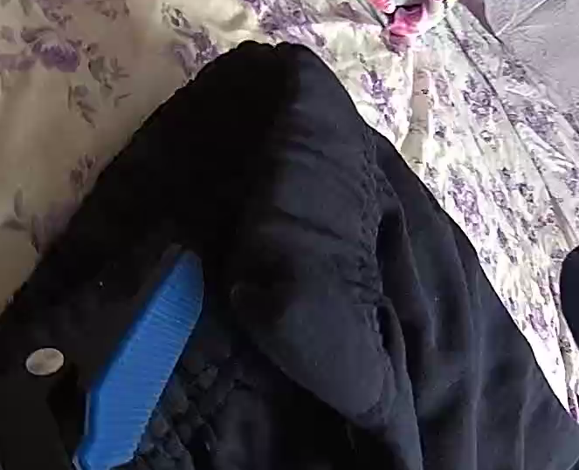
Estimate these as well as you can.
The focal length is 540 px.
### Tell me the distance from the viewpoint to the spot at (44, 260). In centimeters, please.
12.1cm

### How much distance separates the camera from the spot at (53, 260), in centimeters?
12.1cm

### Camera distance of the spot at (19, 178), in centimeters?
12.3cm

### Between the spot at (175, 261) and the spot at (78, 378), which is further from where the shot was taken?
the spot at (175, 261)

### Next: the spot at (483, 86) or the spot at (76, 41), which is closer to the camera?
the spot at (76, 41)

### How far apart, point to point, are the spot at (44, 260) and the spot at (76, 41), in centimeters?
7.4cm

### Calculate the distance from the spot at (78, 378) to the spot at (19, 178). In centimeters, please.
6.6cm

